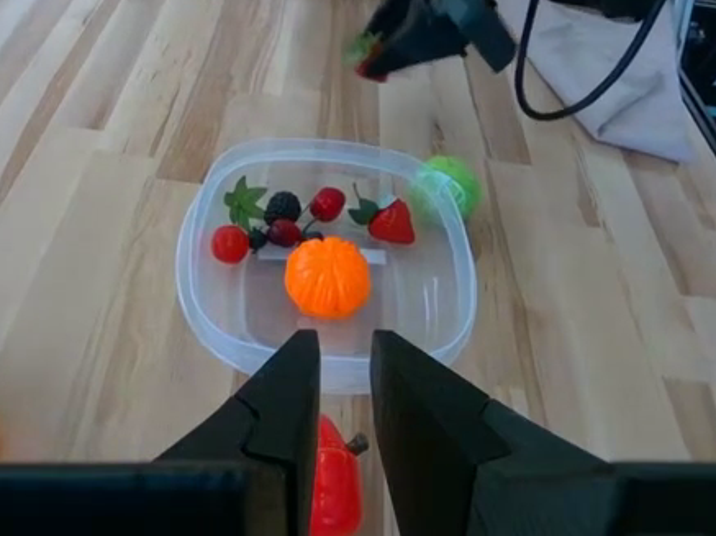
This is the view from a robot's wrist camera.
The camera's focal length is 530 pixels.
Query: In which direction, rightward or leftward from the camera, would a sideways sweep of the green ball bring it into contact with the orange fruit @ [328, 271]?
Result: leftward
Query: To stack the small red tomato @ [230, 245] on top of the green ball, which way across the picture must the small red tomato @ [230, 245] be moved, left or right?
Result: right
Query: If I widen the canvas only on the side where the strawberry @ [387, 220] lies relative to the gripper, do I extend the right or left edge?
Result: right
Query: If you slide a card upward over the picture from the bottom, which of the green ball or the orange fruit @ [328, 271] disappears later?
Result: the green ball
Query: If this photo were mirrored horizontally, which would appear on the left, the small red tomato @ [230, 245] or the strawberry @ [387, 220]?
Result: the strawberry
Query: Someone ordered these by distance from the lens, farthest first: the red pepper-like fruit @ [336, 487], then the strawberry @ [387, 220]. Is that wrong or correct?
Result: wrong
